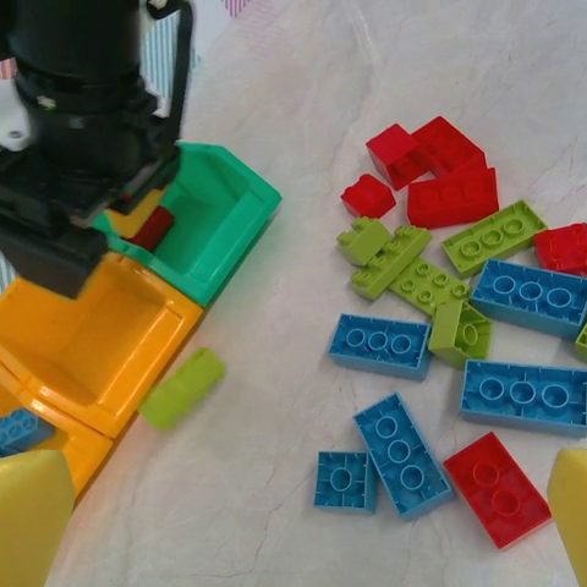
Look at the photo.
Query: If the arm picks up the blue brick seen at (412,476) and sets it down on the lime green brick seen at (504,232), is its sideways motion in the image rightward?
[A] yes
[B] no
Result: A
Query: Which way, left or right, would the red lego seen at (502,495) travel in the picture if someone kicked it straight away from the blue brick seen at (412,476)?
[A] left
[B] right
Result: B
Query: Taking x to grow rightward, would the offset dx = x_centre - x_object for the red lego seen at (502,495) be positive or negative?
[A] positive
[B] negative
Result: B
